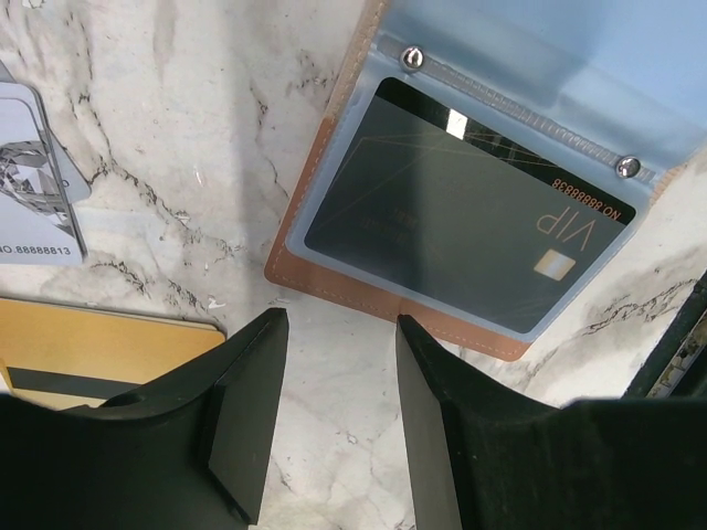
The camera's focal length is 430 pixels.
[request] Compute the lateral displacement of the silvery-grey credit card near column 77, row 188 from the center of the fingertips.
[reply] Approximately 3 inches left.
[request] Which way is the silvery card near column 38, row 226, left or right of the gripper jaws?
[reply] Pretty sure it's left.
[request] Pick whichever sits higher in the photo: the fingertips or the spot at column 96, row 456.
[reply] The fingertips are higher in the photo.
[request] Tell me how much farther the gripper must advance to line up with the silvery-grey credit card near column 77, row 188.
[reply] The silvery-grey credit card near column 77, row 188 is 1 inch ahead.
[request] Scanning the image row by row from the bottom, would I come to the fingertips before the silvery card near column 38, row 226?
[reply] Yes.
